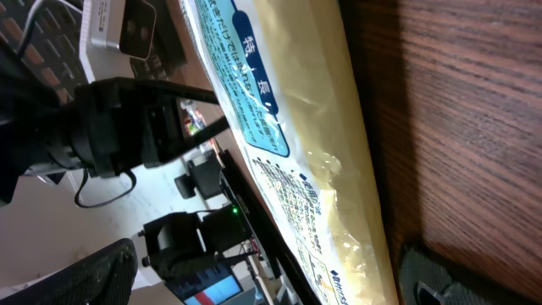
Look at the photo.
Query: What's the depth of point (403, 268) in this frame in centimetres?
Result: about 9.3 cm
Query: Which is nearer to us in this shot, point (388, 128) or point (301, 283)?
Result: point (388, 128)
Query: Camera-to-point (65, 158) range in centimetres?
Result: about 21.1 cm
Query: whats closer to the camera point (117, 207) or point (426, 274)
Result: point (426, 274)
Query: Checking: how far is point (401, 108) from my camera right now in centimetres?
Result: about 7.2 cm
Query: Estimate the real-world distance between point (426, 274) and point (388, 128). [centimetres]
Result: about 4.4 cm
